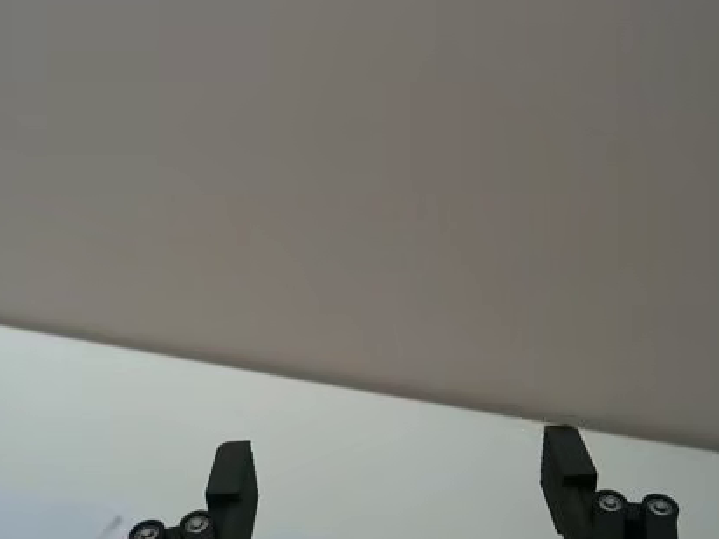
What's the camera depth reading for point 46,121? (Unit: cm)
approximately 44.4 cm
What's the depth of point 513,0 in this frame? (Unit: cm)
approximately 35.8 cm
Range to point 224,243? (Unit: cm)
approximately 45.3 cm
Quick one: depth of point 493,20? (Unit: cm)
approximately 36.4 cm
Calculate the distance from point 187,328 to point 9,299. (Unit: cm)
approximately 13.8 cm
Check whether the distance from the camera to point 9,299 exceeds 20 cm.
yep
